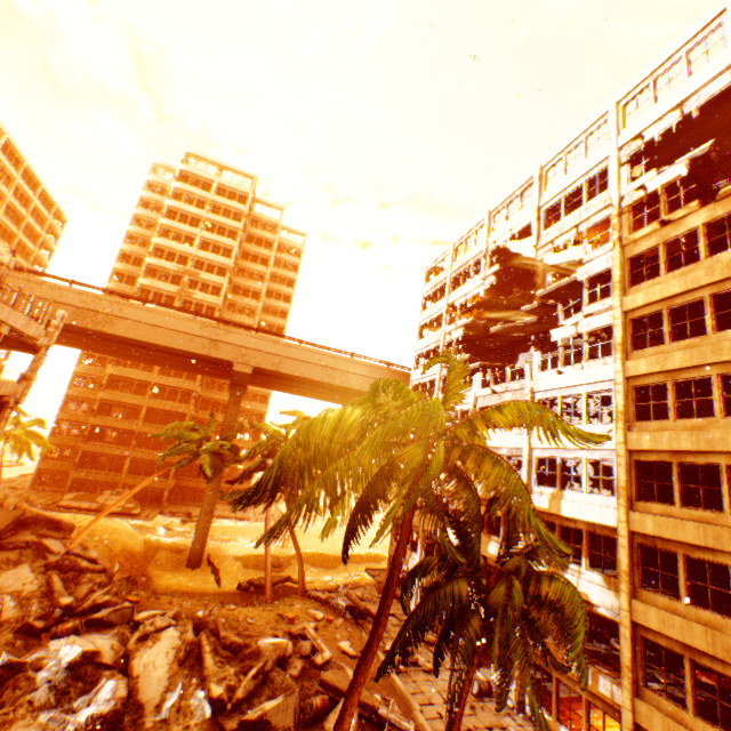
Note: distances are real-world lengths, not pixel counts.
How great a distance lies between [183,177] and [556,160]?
168 ft

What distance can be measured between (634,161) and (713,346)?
12.4 m

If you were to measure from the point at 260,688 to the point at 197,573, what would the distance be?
69.9 feet

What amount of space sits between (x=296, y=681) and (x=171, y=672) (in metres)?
4.92

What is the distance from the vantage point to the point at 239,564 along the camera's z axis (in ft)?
108

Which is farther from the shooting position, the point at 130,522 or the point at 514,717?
the point at 130,522

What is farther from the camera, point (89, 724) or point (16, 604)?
point (16, 604)

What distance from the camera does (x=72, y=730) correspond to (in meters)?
10.6

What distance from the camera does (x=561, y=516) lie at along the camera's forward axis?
1672cm

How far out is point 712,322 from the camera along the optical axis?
42.8 ft

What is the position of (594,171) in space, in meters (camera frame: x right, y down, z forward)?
(12.34, -10.43, 19.69)

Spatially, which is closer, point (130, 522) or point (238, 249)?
point (130, 522)

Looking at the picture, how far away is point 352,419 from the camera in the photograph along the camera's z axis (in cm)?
828

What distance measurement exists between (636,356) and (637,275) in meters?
6.33

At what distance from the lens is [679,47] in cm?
1658

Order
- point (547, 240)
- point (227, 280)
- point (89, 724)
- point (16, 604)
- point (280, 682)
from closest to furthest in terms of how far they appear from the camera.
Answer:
point (89, 724), point (280, 682), point (16, 604), point (547, 240), point (227, 280)

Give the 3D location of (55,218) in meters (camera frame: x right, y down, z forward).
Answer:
(-52.31, -24.76, 61.66)

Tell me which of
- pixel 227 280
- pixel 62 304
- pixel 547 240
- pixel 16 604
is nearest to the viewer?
pixel 16 604

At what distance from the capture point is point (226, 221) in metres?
52.2

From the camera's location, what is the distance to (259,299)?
56.9m

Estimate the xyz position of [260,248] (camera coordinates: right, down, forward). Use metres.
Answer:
(-16.76, -18.78, 58.62)

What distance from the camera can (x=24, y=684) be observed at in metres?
11.7

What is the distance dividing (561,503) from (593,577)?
3010 millimetres
